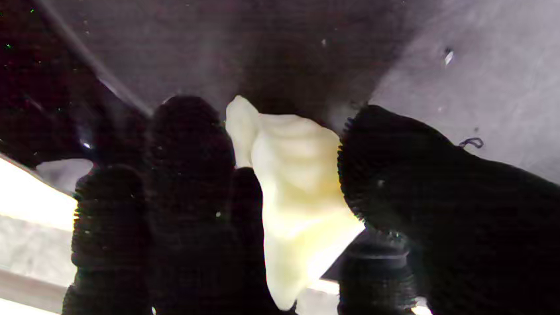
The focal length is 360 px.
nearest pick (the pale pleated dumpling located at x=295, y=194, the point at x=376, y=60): point at x=376, y=60
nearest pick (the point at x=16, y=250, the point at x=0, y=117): point at x=0, y=117
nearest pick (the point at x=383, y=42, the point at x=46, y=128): point at x=383, y=42
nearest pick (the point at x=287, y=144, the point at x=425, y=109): point at x=425, y=109
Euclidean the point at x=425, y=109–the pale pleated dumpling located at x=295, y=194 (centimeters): 4.8
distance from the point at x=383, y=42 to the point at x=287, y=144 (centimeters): 4.7
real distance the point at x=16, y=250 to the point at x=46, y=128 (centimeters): 30.3
